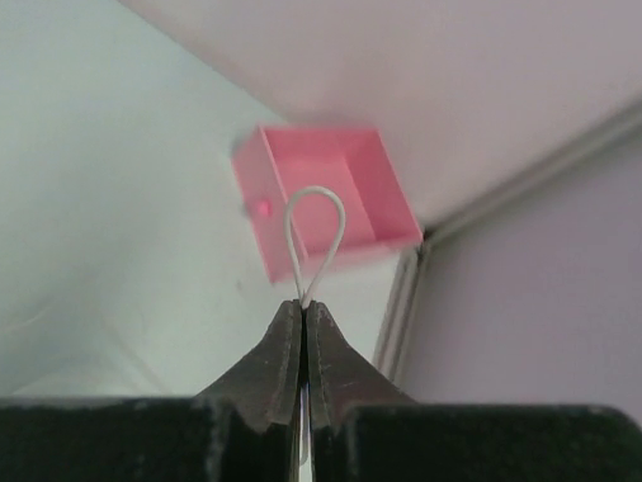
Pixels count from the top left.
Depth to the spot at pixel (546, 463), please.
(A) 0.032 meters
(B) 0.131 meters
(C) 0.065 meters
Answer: A
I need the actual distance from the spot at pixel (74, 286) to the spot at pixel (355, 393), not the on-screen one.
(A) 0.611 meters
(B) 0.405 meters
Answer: B
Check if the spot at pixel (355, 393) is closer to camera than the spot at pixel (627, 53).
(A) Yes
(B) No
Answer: A
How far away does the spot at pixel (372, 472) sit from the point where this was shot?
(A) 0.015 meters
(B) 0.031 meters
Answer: B
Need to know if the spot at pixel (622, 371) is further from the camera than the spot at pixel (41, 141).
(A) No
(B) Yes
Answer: A
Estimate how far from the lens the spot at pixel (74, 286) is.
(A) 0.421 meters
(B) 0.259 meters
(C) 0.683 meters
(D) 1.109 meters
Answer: A
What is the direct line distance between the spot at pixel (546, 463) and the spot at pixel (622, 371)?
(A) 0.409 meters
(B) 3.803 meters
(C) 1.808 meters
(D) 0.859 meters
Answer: A
